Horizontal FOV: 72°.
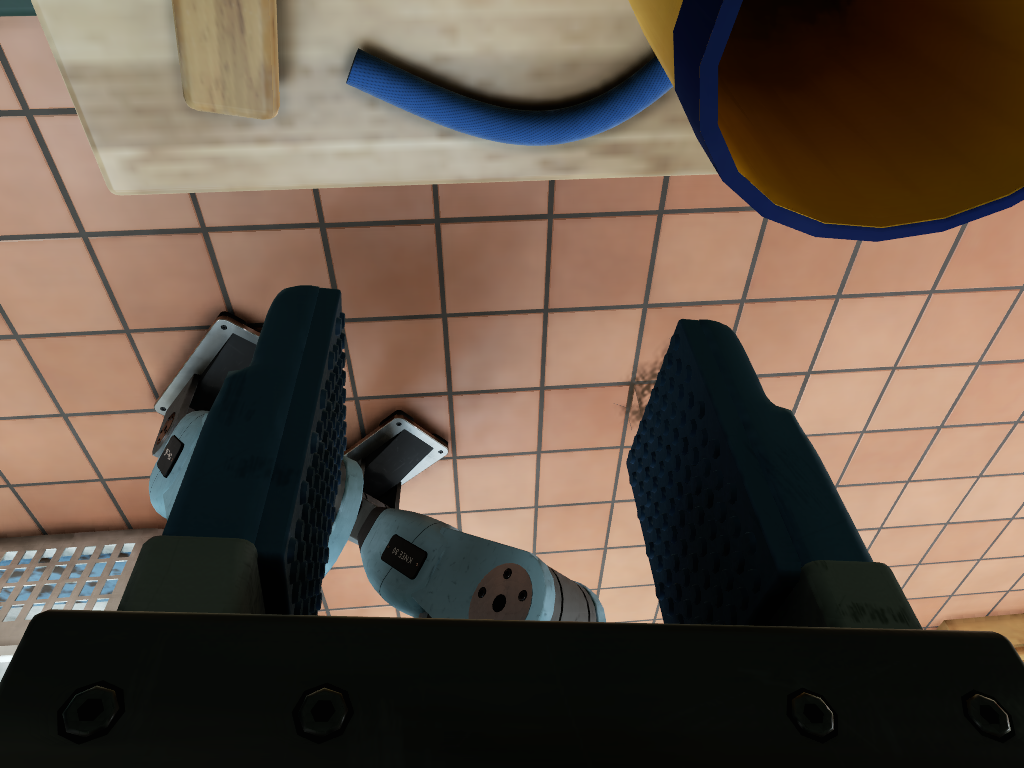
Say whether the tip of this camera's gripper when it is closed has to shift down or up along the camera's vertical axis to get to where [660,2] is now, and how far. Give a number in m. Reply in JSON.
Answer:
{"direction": "up", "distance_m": 0.092}

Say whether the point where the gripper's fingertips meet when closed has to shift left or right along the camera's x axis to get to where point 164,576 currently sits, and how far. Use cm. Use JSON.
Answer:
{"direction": "left", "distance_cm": 3.3}

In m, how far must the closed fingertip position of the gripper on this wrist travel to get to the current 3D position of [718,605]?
0.054

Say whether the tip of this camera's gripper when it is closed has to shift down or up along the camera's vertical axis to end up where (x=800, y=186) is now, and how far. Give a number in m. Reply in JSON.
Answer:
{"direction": "up", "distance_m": 0.050}

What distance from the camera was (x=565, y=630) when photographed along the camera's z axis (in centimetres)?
6.7

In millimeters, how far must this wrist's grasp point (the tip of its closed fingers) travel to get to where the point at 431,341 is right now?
960

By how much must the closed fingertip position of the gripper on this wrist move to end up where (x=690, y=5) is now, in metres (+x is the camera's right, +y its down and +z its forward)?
(0.039, -0.079, 0.016)

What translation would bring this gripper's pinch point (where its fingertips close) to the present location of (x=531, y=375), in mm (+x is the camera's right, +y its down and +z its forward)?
(34, -14, 1016)

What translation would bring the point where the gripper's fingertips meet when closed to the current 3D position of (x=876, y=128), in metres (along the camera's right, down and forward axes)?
(0.105, -0.072, 0.068)

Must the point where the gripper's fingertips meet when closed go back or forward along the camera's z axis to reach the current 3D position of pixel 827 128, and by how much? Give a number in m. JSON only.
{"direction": "forward", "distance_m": 0.073}

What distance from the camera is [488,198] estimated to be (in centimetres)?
93.0

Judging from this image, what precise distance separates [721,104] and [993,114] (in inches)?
2.68

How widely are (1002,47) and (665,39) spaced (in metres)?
0.092

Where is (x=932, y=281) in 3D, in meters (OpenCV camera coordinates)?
(0.649, -0.158, 1.091)

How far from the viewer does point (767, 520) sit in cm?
9.0

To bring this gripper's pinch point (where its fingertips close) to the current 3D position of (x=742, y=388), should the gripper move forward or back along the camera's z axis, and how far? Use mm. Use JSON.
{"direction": "back", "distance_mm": 22}

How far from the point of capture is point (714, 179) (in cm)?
94.1

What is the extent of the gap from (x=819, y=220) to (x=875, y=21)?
0.107 metres

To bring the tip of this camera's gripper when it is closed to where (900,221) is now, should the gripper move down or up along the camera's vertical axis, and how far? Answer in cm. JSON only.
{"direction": "up", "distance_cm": 3.9}

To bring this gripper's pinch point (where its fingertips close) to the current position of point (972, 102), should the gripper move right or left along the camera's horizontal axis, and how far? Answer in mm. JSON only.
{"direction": "right", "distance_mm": 123}
